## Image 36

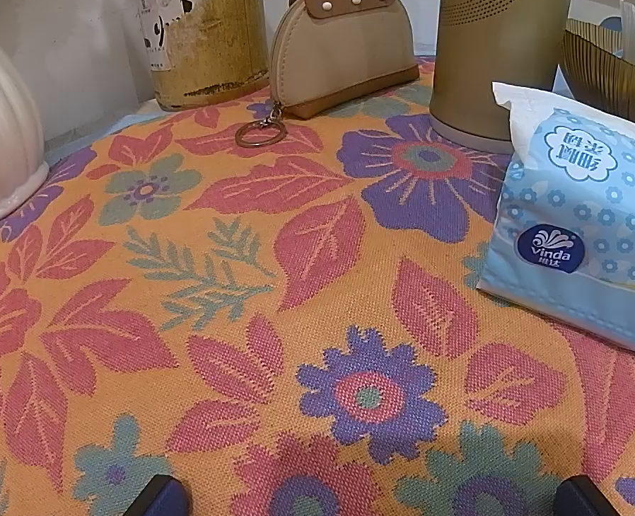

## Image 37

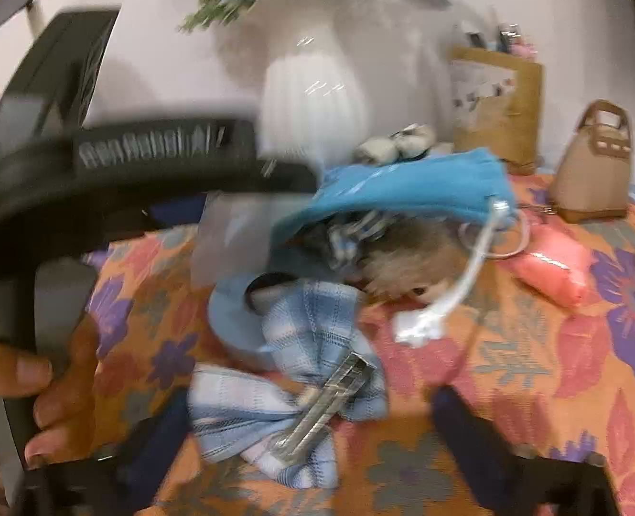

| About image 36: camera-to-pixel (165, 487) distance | 93 mm |
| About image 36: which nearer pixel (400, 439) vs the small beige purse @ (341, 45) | pixel (400, 439) |
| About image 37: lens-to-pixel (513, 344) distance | 116 mm |
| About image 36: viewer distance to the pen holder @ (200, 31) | 274 mm |
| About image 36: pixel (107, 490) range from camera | 105 mm |
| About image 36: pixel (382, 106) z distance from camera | 282 mm |
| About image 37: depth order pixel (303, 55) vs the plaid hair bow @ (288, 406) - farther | pixel (303, 55) |
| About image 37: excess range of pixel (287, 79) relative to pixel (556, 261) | 79 mm |
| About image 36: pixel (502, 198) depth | 120 mm |
